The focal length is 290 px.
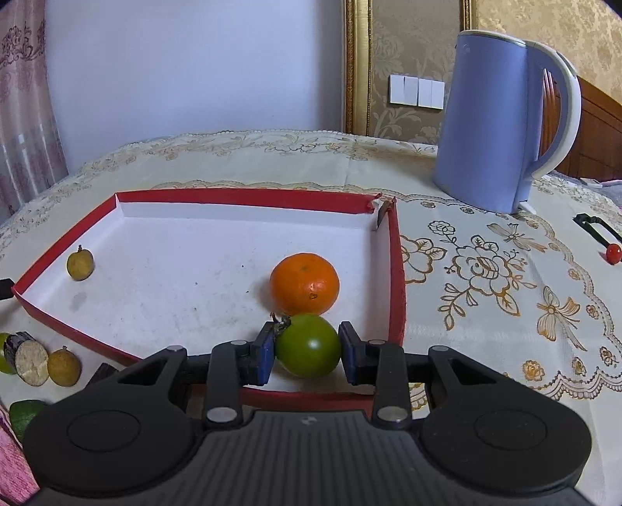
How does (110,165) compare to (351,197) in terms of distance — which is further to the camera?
(110,165)

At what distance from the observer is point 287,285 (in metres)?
0.179

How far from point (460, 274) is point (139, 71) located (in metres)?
1.139

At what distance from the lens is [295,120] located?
878mm

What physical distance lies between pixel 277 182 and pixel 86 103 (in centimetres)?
109.1

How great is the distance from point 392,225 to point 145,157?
0.560 metres

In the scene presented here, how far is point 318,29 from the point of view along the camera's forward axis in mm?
692

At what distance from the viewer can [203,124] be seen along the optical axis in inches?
34.80

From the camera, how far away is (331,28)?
0.688 metres

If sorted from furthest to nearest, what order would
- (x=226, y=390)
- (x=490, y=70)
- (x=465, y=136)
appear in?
(x=465, y=136) → (x=490, y=70) → (x=226, y=390)

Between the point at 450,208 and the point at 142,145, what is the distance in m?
0.719

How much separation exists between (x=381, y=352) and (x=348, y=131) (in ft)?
2.698

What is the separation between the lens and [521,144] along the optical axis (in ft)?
0.858

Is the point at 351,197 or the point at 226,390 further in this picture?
the point at 351,197

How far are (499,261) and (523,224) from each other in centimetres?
12.1

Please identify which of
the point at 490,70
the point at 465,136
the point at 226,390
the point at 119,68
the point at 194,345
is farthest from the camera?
the point at 119,68

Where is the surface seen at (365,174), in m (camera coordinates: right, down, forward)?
(0.081, -0.121, 0.396)

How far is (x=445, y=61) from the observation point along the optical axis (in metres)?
0.647

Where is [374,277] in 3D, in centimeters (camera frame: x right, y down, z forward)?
(5.0, 1.3, 21.8)

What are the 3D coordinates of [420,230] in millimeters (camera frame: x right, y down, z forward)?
(114, -30, 281)

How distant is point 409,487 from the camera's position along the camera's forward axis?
1.40 inches

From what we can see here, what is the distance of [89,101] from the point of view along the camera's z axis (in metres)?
0.789

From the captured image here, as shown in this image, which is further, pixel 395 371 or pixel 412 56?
pixel 412 56
